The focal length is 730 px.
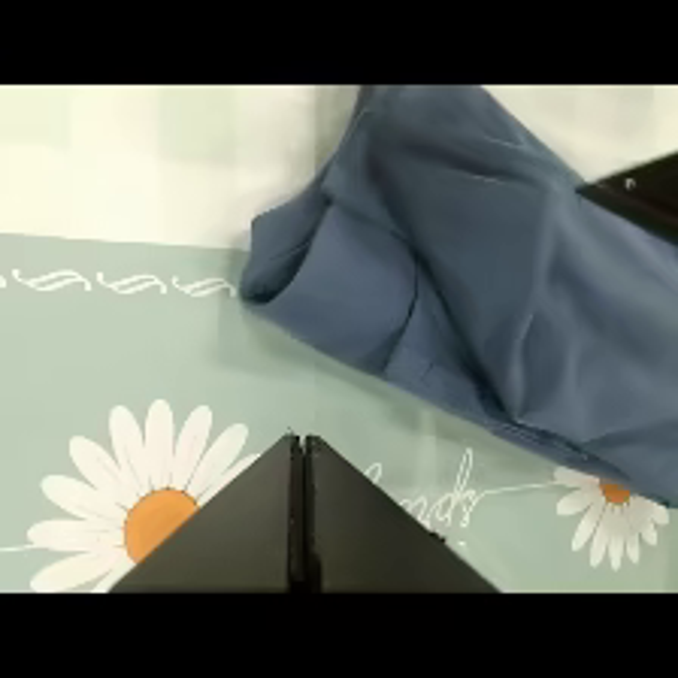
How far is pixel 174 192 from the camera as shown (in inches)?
13.34

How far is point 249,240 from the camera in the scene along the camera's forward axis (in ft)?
1.17

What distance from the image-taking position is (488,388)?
40.5 cm

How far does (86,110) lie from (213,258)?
86mm

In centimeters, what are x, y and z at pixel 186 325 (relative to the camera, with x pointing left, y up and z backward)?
(6.1, 1.2, -34.3)

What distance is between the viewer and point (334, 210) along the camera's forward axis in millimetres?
365

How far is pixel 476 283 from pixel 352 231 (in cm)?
6.8

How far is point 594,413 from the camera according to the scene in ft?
1.32

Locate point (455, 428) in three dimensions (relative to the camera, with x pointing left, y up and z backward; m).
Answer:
(-0.080, -0.045, -0.419)

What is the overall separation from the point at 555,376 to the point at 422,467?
8.8 cm

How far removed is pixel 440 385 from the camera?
393 mm

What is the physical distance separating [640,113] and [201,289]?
33.6cm

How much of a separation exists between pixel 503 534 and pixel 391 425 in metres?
0.11

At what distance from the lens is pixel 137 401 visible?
33.2 cm

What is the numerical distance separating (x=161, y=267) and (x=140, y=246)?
1.3 centimetres

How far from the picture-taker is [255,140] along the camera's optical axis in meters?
0.36

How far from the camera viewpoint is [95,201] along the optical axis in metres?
0.32

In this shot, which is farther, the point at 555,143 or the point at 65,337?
the point at 555,143

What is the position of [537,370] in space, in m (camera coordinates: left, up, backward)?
(-0.118, -0.011, -0.387)
